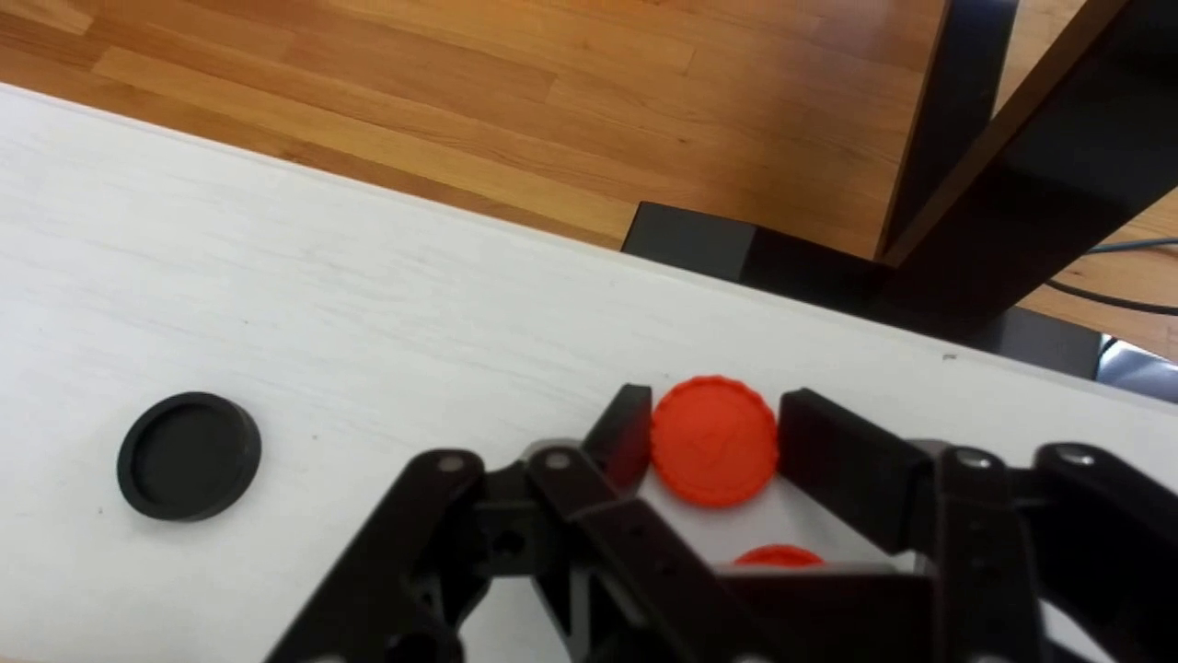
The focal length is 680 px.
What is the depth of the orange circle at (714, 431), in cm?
16.5
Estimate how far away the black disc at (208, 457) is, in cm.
15.9
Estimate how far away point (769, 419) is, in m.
0.16
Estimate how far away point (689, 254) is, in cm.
72.1
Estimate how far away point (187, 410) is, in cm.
16.8
